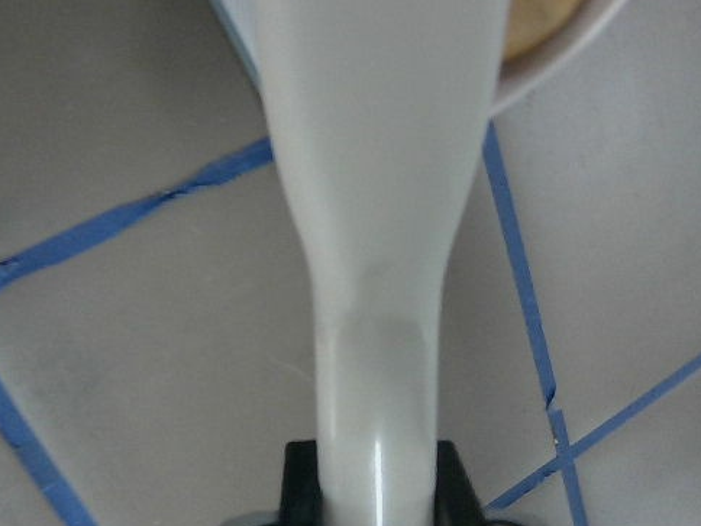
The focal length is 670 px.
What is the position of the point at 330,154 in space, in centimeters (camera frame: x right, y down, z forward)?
(-0.4, -2.0, 12.2)

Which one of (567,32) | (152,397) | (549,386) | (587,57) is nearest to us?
(567,32)

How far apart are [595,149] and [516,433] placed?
15.8 centimetres

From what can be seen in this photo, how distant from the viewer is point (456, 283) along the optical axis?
0.330 m

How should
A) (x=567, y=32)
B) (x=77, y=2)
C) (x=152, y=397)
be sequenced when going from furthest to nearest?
(x=152, y=397) > (x=567, y=32) > (x=77, y=2)

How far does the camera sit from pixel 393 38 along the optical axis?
11.5 centimetres

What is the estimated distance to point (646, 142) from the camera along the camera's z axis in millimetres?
364

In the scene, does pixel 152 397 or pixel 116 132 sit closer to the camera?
pixel 116 132

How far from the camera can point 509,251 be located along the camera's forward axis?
1.116ft

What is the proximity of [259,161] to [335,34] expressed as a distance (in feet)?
0.515

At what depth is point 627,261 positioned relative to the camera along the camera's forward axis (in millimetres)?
381

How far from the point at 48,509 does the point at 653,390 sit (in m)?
0.344

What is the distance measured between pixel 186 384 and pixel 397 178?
7.38 inches

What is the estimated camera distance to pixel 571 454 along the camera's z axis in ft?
1.324

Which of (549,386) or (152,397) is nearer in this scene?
(152,397)

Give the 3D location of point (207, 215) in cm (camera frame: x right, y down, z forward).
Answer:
(-5.7, -1.9, 26.4)

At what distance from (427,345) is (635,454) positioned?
35.5 centimetres

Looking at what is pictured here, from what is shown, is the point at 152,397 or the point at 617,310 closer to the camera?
the point at 152,397

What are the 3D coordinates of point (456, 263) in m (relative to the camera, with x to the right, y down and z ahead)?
(0.051, 0.000, 0.327)

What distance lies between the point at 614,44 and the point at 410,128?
26.1cm

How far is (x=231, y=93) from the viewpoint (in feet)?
0.837

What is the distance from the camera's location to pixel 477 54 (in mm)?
120

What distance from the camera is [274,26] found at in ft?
0.389
